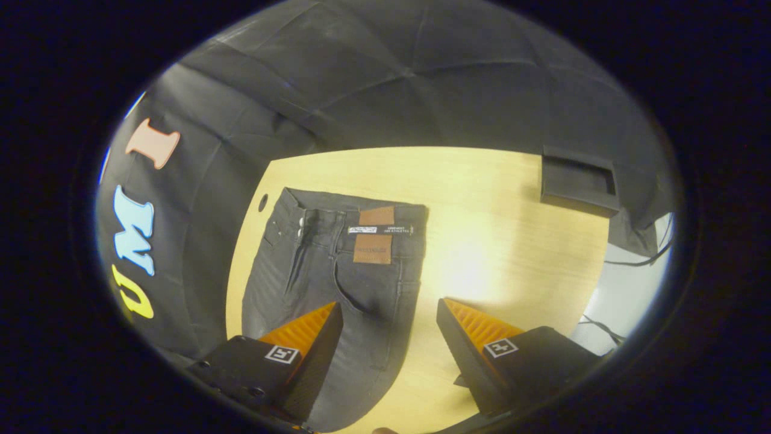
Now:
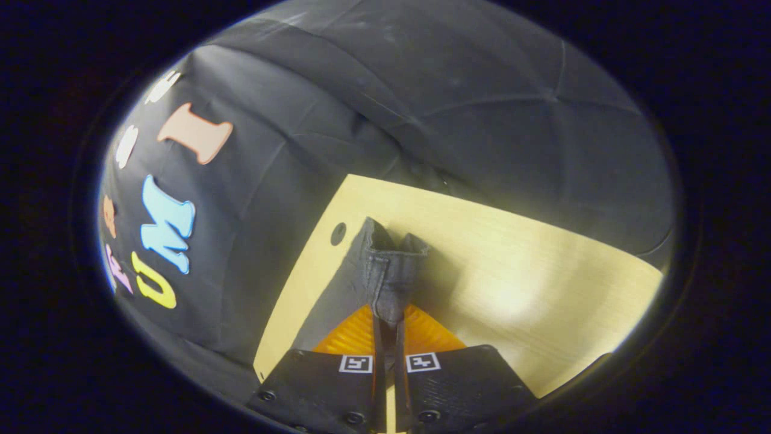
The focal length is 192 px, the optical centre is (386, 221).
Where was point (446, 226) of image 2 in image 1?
[318, 173]
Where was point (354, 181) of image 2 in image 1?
[274, 164]
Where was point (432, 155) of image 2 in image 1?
[337, 139]
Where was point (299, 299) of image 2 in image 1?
[242, 265]
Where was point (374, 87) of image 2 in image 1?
[286, 91]
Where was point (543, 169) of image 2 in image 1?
[423, 133]
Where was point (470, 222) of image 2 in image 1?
[330, 166]
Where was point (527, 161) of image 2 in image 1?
[407, 128]
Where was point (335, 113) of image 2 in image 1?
[259, 114]
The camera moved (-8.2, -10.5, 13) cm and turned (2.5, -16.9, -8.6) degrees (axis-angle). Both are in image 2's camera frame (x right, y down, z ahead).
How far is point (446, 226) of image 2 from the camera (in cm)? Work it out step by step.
Same point in image 1: (318, 173)
Lens distortion: too large to triangulate
Depth: about 22.9 cm
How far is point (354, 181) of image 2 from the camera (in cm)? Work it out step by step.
Same point in image 1: (274, 164)
Lens distortion: too large to triangulate
Depth: about 48.9 cm
